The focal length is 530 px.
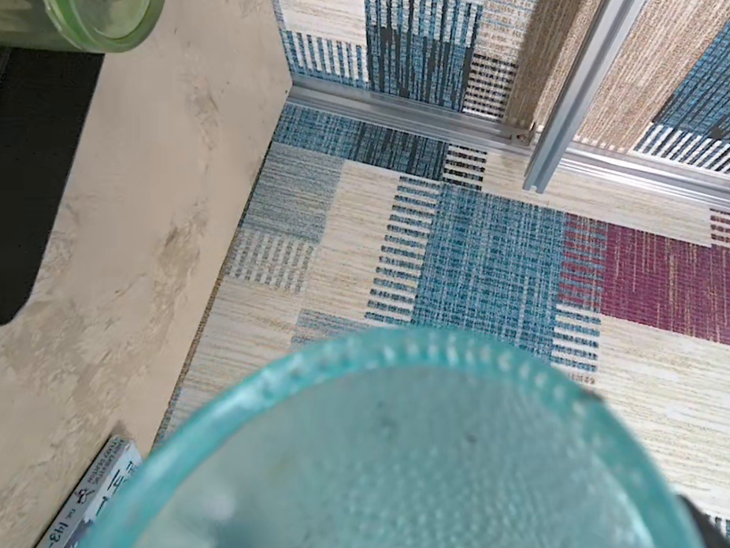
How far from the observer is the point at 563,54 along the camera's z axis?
59.5 cm

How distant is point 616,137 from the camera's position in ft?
2.282

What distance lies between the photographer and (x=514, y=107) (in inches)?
28.14

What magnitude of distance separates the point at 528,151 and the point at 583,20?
0.234 meters

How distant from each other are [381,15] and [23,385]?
1.634ft

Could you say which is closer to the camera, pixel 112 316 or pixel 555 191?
pixel 112 316

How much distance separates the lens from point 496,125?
2.485 ft

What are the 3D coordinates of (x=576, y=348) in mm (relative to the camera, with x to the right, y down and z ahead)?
(283, 91, 679)

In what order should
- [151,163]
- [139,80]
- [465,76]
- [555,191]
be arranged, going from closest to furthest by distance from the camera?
1. [139,80]
2. [151,163]
3. [465,76]
4. [555,191]

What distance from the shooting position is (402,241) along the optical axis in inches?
29.33

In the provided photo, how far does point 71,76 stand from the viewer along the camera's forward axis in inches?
11.11

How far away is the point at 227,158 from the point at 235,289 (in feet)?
0.591

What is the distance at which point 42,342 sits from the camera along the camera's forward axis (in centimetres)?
42.0

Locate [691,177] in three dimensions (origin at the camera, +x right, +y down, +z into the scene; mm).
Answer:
(481, -133, 705)

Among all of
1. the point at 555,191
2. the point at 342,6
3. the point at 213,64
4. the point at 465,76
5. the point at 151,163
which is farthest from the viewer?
the point at 555,191

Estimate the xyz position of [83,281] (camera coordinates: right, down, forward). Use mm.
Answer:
(-206, 2, 442)

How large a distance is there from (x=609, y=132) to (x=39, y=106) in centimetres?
65.7

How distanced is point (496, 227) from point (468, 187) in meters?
0.071

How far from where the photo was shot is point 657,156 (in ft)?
2.303

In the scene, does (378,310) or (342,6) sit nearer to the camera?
(342,6)

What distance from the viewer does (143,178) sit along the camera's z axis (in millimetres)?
479

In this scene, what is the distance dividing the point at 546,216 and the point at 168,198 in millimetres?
491

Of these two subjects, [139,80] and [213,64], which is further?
[213,64]
